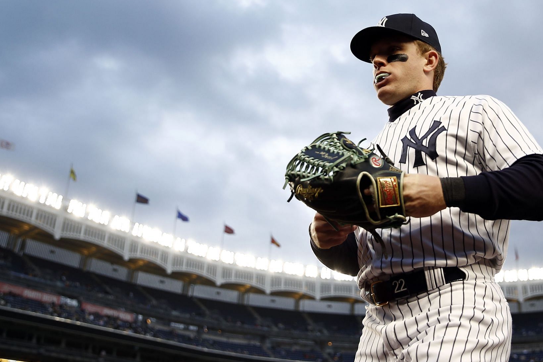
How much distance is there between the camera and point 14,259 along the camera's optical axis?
30.3 metres

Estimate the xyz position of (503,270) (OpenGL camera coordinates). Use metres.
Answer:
(20.80, -8.08, -40.20)

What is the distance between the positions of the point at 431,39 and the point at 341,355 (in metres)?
36.6

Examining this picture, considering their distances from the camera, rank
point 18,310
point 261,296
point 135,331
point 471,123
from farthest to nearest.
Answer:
point 261,296 → point 135,331 → point 18,310 → point 471,123

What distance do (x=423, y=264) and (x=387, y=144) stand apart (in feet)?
2.04

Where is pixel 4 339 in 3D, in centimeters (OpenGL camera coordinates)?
(-1396, -828, -2391)

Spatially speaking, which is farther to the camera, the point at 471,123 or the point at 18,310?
the point at 18,310

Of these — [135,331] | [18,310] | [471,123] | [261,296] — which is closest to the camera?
[471,123]

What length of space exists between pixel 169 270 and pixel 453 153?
35.0 meters

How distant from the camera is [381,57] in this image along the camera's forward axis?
2.14 m

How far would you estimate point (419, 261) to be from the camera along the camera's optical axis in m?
1.70

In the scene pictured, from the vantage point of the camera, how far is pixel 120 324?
29.3 m

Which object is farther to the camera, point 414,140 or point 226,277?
point 226,277

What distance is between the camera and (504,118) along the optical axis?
69.6 inches

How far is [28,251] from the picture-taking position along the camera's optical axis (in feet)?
104

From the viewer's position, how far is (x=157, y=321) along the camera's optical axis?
32.9 meters

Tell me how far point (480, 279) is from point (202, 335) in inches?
1368

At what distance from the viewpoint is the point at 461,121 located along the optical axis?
5.99 feet

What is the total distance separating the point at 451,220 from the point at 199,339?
110ft

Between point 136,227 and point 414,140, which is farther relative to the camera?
point 136,227

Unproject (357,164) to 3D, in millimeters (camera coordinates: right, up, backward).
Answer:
(281, 53, -1477)

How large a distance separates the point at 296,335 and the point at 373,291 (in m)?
37.1

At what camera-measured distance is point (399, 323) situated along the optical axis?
1.71 metres
